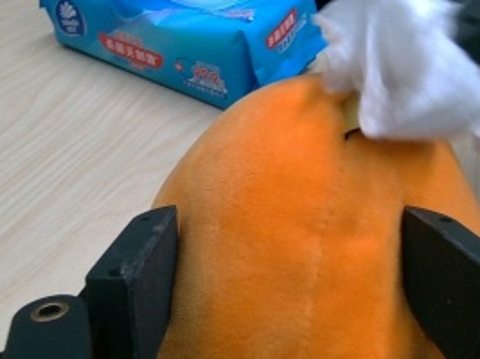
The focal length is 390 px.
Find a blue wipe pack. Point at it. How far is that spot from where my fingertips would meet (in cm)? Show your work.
Where the fingertips would meet: pixel (288, 234), depth ≈ 11.4 cm
Blue wipe pack: pixel (214, 43), depth ≈ 25.3 cm
Forward = object depth − fingertip depth = 25.3 − 11.4 = 13.9 cm
Right of the fingertips ≈ -3.6 cm
Down from the fingertips ≈ -11.5 cm
Straight-line distance = √(forward² + right² + down²) = √(13.9² + (-3.6)² + (-11.5)²) = 18.4 cm
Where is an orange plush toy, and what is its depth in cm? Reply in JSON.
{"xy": [299, 347], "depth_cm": 7.7}
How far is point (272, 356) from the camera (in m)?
0.077
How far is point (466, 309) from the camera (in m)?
0.070
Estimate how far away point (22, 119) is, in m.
0.264
